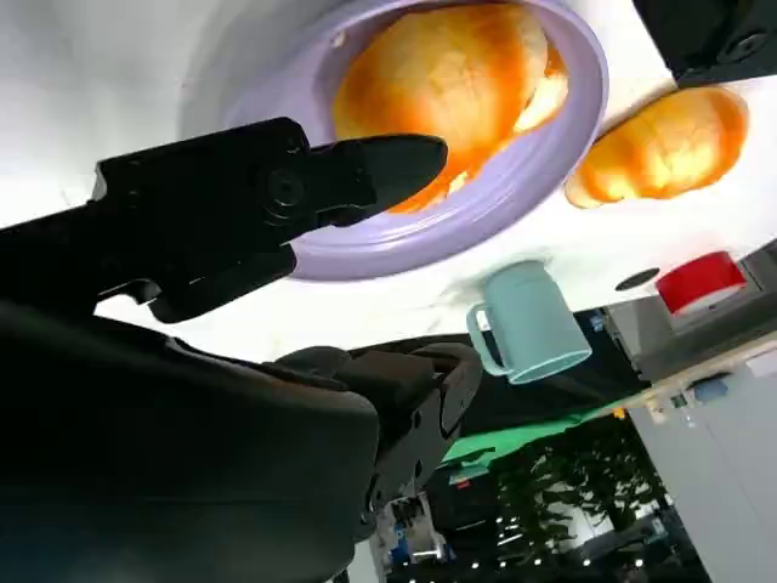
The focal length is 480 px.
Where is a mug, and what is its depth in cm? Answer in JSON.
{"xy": [538, 334], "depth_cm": 41.5}
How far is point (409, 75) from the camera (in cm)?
16.3
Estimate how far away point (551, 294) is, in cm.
43.2
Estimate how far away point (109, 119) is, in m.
0.18
